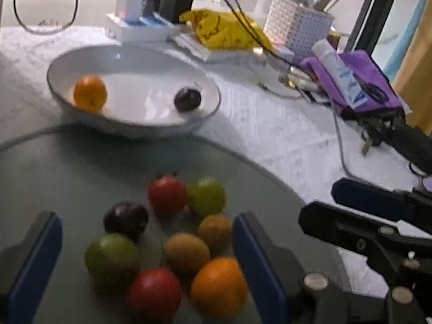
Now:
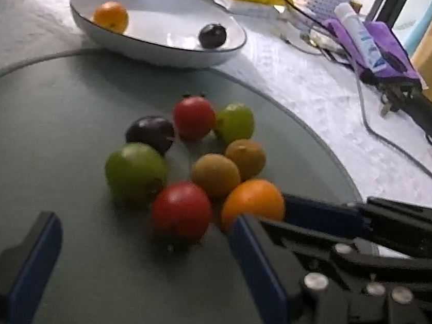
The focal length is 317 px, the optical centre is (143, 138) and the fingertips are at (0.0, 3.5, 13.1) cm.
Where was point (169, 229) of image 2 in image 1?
[142, 314]
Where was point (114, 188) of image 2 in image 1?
[94, 276]
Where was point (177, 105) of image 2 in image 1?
[150, 186]
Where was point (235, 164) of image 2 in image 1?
[205, 242]
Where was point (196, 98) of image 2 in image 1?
[168, 178]
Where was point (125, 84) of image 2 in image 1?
[103, 162]
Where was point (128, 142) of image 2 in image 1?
[106, 231]
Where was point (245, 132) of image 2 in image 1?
[216, 206]
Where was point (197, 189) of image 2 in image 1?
[168, 272]
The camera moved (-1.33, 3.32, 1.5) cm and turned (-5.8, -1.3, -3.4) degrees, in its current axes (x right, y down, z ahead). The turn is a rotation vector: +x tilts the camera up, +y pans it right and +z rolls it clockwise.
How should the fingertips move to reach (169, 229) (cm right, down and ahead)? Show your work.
In image 1: (142, 314)
Lens distortion: too large to triangulate
Depth ≈ 13.4 cm
Right of the camera ≈ 1.1 cm
Down from the camera ≈ 4.0 cm
From the fingertips = (right, down, depth) − fingertips = (1.1, 4.0, 13.4) − (0.0, 3.5, 13.1) = (1.1, 0.5, 0.3) cm
Between the fingers? yes
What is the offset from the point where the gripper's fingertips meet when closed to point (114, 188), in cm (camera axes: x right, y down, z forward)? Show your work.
In image 1: (94, 276)
Lens distortion: too large to triangulate
Depth ≈ 15.0 cm
Right of the camera = (x − centre x) × depth / focal length = (114 − 143) × 15.0 / 317 = -1.4 cm
Down from the camera = (y − centre y) × depth / focal length = (188 − 138) × 15.0 / 317 = 2.4 cm
From the fingertips = (right, down, depth) − fingertips = (-1.4, 2.4, 15.0) − (0.0, 3.5, 13.1) = (-1.4, -1.1, 1.9) cm
Between the fingers? no
